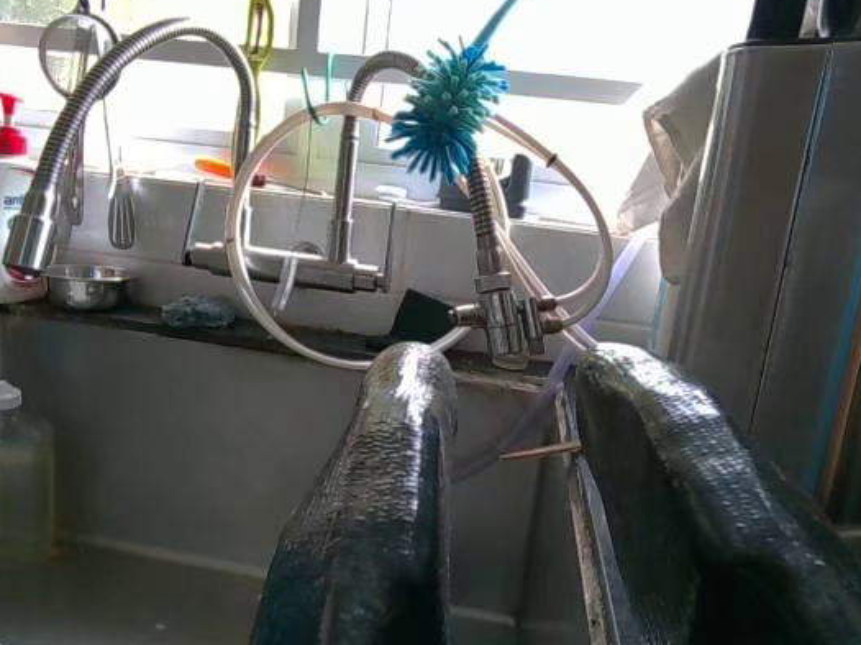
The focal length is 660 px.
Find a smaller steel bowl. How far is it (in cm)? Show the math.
Location: (77, 288)
Edges: (49, 285), (126, 290)
Size in the image = sqrt((126 - 49)^2 + (290 - 285)^2) = 77 px
True size: about 7.1 cm
Distance = focal length * true size / size in the image = 660 * 7.1 / 77 = 60.9 cm
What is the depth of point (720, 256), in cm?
33.6
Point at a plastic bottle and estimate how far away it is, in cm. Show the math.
Location: (2, 453)
Edges: (1, 381), (1, 567)
Size in the image = 567 - 381 = 186 px
True size: about 17.0 cm
Distance = focal length * true size / size in the image = 660 * 17.0 / 186 = 60.3 cm
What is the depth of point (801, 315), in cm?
31.5
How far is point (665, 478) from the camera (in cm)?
6.6
